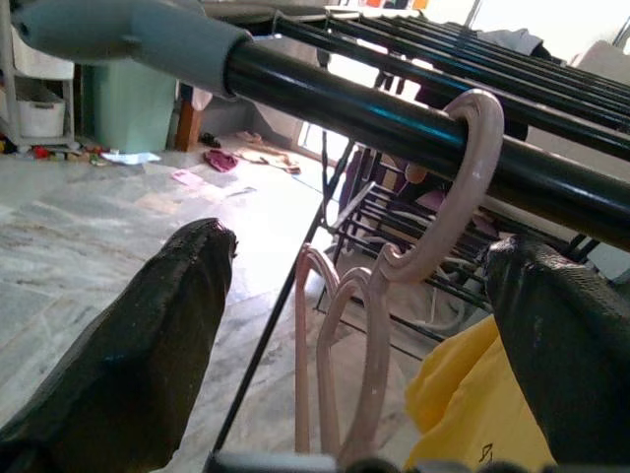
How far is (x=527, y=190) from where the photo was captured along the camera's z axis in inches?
4.78

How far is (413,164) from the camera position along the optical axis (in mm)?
133

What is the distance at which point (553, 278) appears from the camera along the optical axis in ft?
0.249

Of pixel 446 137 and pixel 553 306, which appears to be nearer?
pixel 553 306

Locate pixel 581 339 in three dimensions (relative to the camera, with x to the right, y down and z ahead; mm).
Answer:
(44, 17, 67)

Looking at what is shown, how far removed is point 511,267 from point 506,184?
1.56 inches

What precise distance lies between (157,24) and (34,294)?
3.975 ft

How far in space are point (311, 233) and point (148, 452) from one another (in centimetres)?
71.1

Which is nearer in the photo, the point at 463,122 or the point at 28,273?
the point at 463,122

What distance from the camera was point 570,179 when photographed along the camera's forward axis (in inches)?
4.63

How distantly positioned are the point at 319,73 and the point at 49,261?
135.1 centimetres

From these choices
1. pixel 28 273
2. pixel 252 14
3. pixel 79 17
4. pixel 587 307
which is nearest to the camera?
pixel 587 307

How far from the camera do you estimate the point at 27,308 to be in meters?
1.047

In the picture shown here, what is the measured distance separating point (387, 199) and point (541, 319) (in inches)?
41.87

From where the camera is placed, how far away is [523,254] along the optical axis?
92 millimetres

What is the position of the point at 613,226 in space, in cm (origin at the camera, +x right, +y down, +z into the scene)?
(8.5, -0.2, 11.5)

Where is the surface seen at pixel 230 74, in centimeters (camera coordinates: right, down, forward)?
(-2.9, -5.4, 13.8)

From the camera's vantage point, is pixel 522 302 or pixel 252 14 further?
pixel 252 14

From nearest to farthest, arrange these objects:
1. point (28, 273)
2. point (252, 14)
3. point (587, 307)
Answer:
point (587, 307)
point (252, 14)
point (28, 273)

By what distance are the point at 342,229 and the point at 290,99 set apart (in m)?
0.688

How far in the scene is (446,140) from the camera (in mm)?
124

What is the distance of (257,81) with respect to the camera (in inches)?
5.37

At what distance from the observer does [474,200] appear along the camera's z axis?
11.0 cm
